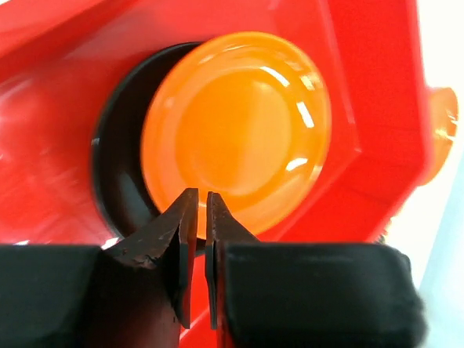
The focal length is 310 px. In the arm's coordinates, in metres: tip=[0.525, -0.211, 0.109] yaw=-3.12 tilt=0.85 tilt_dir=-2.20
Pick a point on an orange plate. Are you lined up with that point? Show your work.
Orange plate: at (237, 128)
Where the gripper would land if lowered straight down: (157, 172)
Error right in the picture ~ 0.066 m
Error up in the picture ~ 0.022 m
Picture right, in the arm's axes = (cos(yaw), sin(yaw)) = (cos(-3.12), sin(-3.12)) = (-1.000, -0.022)
Picture up, in the arm's axes = (-sin(yaw), cos(yaw)) = (0.022, -1.000)
Move = error right * picture right + error up * picture up = 0.066 * (-1.000, -0.022) + 0.022 * (0.022, -1.000) = (-0.066, -0.023) m
New position = tip + move = (0.525, -0.211) + (-0.066, -0.023) = (0.459, -0.234) m
Length of the move = sqrt((-0.066)**2 + (-0.023)**2) = 0.070 m
Lined up (within 0.02 m)? 0.070 >= 0.02, so no
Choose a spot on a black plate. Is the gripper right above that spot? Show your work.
Black plate: at (119, 168)
Where the gripper would land if lowered straight down: (157, 172)
Error right in the picture ~ -0.020 m
Error up in the picture ~ 0.003 m
Picture right, in the arm's axes = (cos(yaw), sin(yaw)) = (cos(-3.12), sin(-3.12)) = (-1.000, -0.022)
Picture up, in the arm's axes = (-sin(yaw), cos(yaw)) = (0.022, -1.000)
Move = error right * picture right + error up * picture up = -0.020 * (-1.000, -0.022) + 0.003 * (0.022, -1.000) = (0.020, -0.003) m
New position = tip + move = (0.525, -0.211) + (0.020, -0.003) = (0.545, -0.214) m
Length of the move = sqrt(0.020**2 + (-0.003)**2) = 0.02022 m
Lined up (within 0.02 m)? 0.02022 >= 0.02, so no
